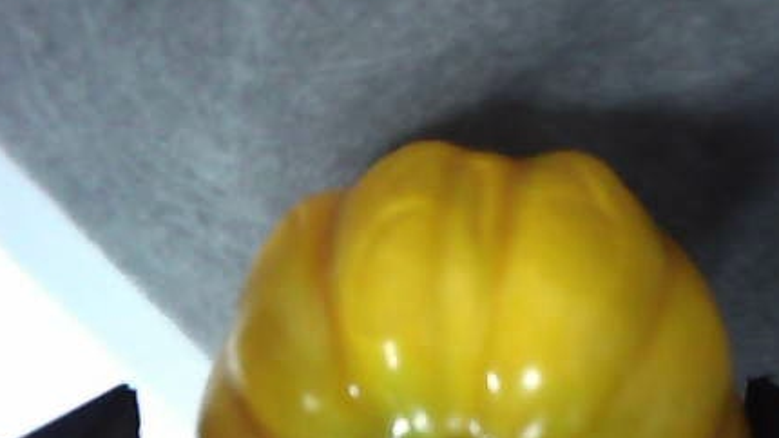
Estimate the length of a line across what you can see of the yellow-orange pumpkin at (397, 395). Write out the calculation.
Actual span ≈ 7.2 cm
Endpoints: (205, 395), (736, 395)
Span in the image = 736 - 205 = 531 px
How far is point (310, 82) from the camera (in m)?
0.146
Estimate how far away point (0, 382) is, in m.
0.187
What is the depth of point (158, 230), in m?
0.164
